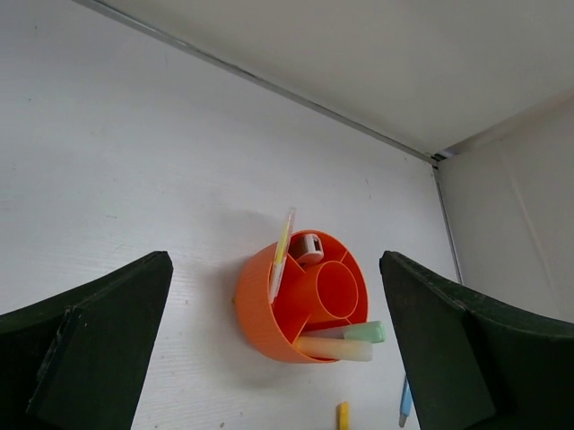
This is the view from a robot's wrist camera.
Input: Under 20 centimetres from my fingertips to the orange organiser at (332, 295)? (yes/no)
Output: No.
